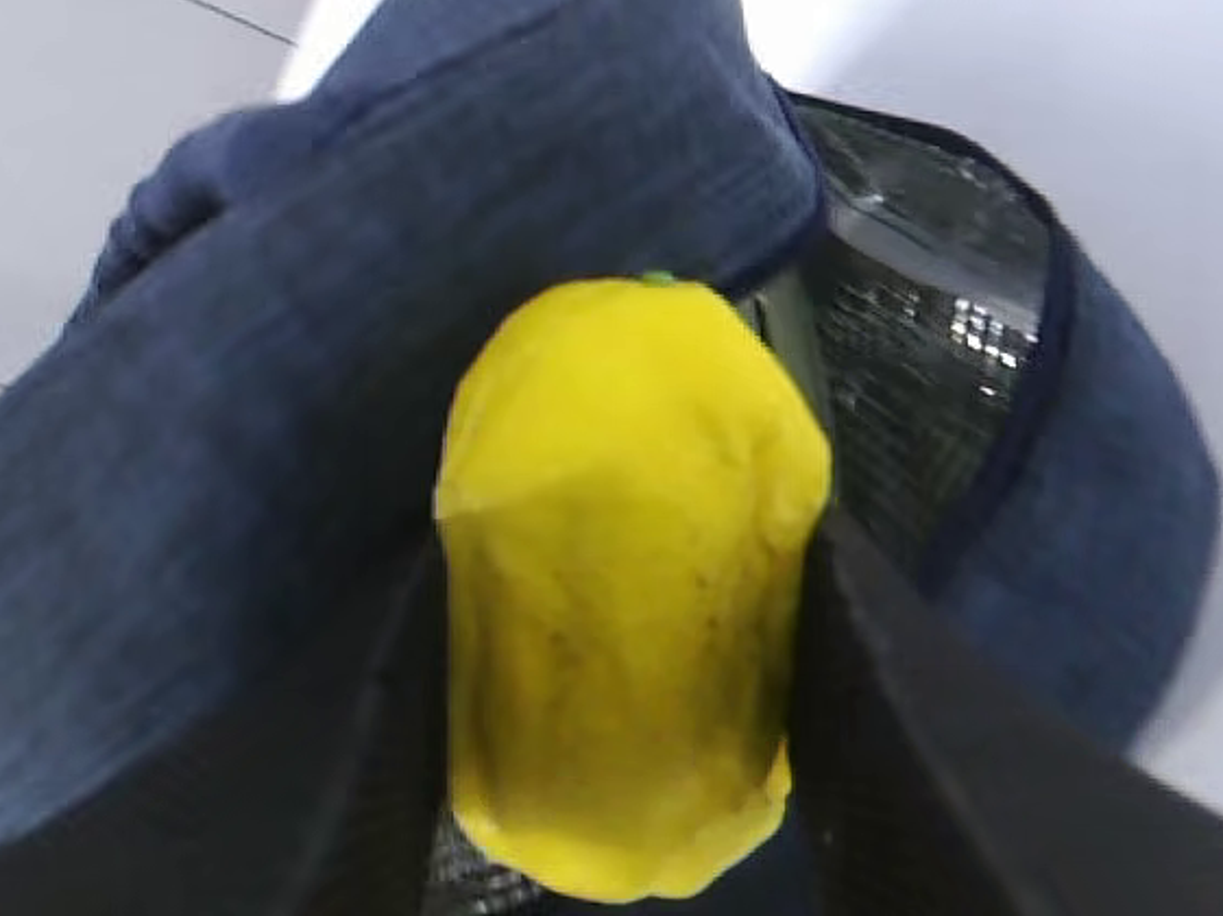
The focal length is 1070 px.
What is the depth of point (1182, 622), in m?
0.177
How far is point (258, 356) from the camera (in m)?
0.110
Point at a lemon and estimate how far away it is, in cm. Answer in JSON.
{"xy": [633, 485], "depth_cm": 9.9}
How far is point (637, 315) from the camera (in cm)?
10.8
